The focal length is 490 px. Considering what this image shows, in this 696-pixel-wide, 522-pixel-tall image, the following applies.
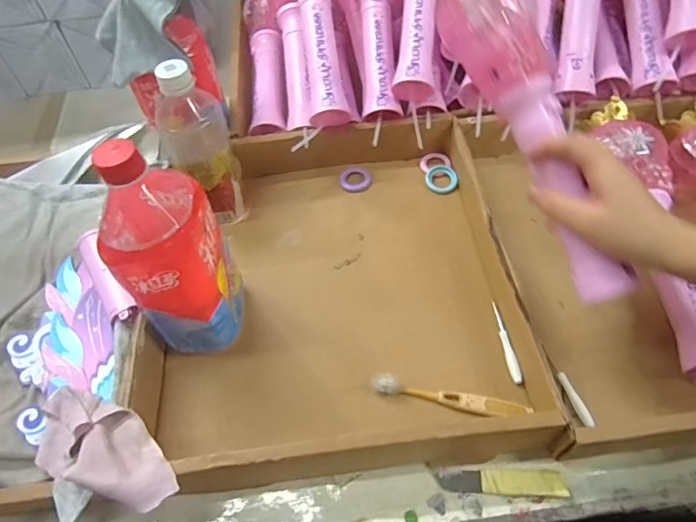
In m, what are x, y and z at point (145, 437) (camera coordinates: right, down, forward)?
(-0.156, 0.137, 0.382)

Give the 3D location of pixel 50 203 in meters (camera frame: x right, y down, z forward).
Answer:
(-0.326, -0.063, 0.541)

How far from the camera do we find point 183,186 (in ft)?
1.229

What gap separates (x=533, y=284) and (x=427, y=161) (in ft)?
0.664

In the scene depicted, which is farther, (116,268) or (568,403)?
(568,403)

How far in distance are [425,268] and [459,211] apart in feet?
0.288

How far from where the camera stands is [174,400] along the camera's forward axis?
45.2cm

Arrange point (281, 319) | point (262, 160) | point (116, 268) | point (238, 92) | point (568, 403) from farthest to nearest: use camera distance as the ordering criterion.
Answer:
point (238, 92), point (262, 160), point (281, 319), point (568, 403), point (116, 268)

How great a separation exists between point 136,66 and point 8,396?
1.070 ft

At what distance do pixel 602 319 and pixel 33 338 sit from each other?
533mm

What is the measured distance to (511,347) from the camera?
46.1 centimetres

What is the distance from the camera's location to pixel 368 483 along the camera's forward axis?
413 mm

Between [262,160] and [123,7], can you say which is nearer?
[123,7]

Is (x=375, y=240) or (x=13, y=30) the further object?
(x=13, y=30)

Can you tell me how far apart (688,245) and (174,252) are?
1.207ft

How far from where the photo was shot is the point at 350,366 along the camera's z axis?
468 millimetres

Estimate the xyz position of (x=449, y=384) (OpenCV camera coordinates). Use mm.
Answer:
(93, 113, 451)

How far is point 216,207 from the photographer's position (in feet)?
1.763

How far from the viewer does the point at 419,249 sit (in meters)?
0.539

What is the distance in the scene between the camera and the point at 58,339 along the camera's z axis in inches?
17.47

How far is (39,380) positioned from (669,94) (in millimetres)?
738

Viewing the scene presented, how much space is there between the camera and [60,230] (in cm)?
52.7

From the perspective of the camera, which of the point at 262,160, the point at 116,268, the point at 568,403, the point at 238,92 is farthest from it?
the point at 238,92
